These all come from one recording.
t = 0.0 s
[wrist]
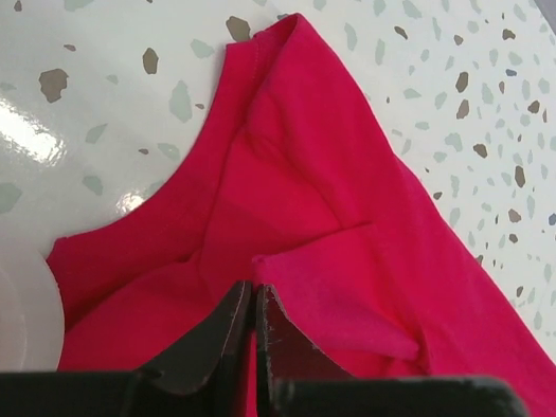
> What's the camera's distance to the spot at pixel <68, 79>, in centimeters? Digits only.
20.6
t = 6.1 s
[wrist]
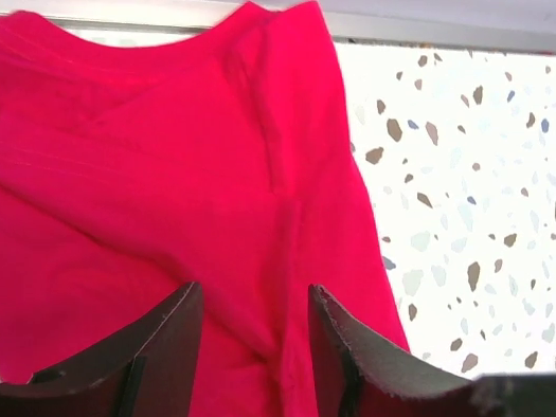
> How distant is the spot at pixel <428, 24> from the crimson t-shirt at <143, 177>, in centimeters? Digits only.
28.7
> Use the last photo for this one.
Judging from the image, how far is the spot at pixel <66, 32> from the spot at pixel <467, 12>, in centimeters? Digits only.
33.3
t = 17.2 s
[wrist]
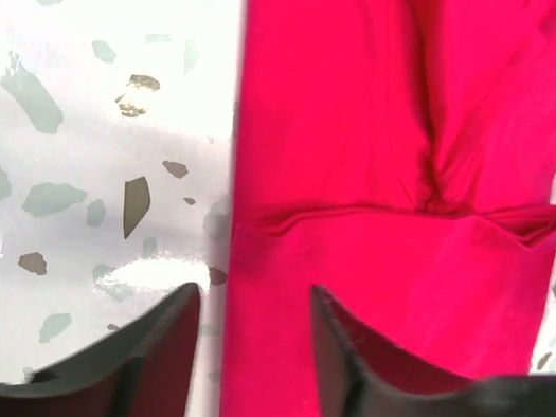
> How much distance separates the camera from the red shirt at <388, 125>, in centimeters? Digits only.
21.5
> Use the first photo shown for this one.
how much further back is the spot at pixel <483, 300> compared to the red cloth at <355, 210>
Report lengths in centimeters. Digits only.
7.1
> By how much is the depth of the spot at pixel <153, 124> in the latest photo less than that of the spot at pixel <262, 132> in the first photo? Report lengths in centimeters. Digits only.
6.8
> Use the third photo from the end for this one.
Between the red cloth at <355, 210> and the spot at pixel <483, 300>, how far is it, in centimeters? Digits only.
16.2
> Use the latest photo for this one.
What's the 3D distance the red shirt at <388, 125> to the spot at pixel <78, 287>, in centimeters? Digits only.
16.6
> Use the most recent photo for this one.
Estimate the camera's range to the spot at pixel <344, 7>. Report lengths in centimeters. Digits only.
19.3
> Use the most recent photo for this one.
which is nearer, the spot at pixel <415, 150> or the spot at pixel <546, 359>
spot at pixel <415, 150>
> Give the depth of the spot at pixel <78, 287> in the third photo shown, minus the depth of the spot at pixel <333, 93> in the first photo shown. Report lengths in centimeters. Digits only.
-8.3
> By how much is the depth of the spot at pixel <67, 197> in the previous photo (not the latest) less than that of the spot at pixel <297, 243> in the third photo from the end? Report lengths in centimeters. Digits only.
4.8
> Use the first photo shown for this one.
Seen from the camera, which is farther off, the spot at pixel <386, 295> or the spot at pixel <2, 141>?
spot at pixel <386, 295>
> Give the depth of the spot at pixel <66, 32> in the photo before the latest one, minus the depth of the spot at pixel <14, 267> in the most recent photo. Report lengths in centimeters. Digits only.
6.5
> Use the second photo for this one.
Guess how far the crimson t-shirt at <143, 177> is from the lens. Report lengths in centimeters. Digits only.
23.3
